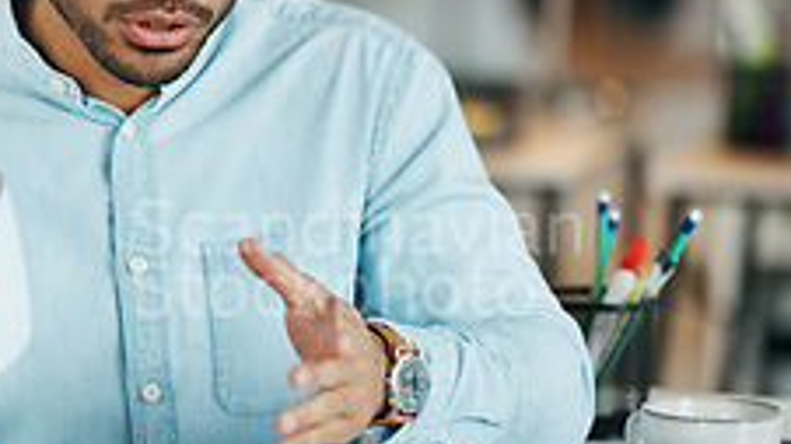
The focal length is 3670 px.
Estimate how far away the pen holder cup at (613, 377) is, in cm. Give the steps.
Edges: (583, 287), (618, 437)
Real size across the line of sight ≈ 8.7 cm
Size in pixels = sqrt((618 - 583)^2 + (437 - 287)^2) = 154 px
Distance = focal length * real size / size in pixels = 3670 * 8.7 / 154 = 207.3 cm
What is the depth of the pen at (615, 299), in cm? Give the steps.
Edges: (642, 237), (593, 365)
Real size across the line of sight ≈ 7.7 cm
Size in pixels = sqrt((642 - 593)^2 + (365 - 237)^2) = 137 px
Distance = focal length * real size / size in pixels = 3670 * 7.7 / 137 = 206.3 cm
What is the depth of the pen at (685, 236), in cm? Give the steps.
Edges: (698, 208), (669, 263)
Real size across the line of sight ≈ 3.5 cm
Size in pixels = sqrt((698 - 669)^2 + (263 - 208)^2) = 62 px
Distance = focal length * real size / size in pixels = 3670 * 3.5 / 62 = 207.2 cm
